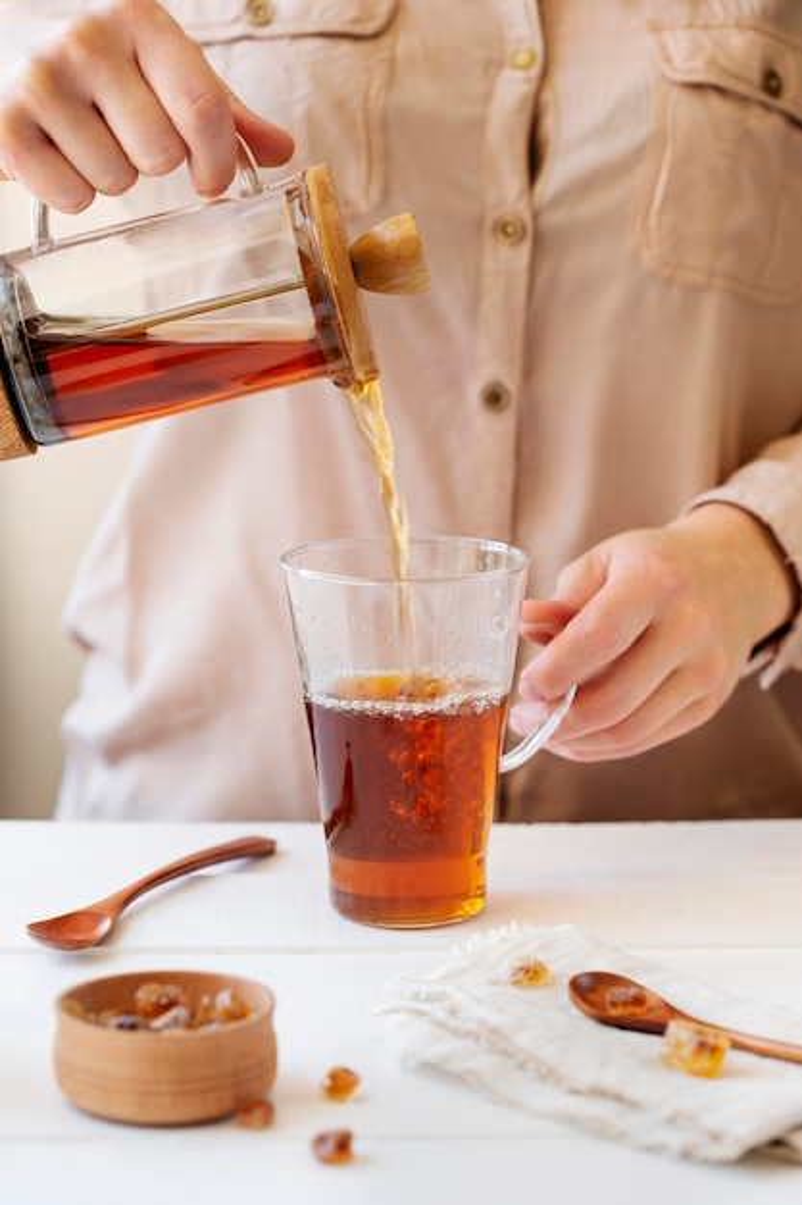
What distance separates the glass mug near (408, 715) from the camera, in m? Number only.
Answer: 0.96
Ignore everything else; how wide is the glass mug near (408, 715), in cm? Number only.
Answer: 9
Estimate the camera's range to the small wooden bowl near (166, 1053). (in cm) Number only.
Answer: 80
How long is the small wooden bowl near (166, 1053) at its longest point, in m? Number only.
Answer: 0.06
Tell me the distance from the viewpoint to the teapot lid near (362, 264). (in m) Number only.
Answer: 0.93
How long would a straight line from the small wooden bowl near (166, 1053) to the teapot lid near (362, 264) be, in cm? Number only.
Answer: 28
